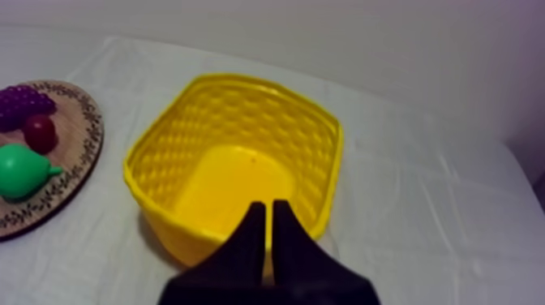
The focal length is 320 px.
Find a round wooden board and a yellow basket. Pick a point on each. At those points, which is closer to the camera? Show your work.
Round wooden board: at (76, 118), depth ~ 38.2 cm
Yellow basket: at (241, 145), depth ~ 42.6 cm
Depths: 38.2 < 42.6
Closer: round wooden board
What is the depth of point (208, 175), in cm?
38.2
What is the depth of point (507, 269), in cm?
38.9
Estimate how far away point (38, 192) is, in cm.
28.7
